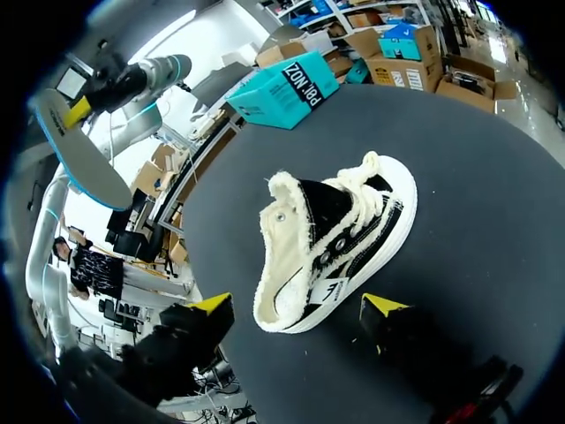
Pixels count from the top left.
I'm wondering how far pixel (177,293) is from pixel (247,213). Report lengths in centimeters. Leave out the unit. 181.6
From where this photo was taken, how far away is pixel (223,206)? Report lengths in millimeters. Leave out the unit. 459
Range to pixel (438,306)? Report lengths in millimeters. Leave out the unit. 139
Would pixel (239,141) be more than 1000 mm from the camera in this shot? No
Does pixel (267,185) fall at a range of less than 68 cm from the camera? Yes
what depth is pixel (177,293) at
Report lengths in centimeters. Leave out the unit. 158.5
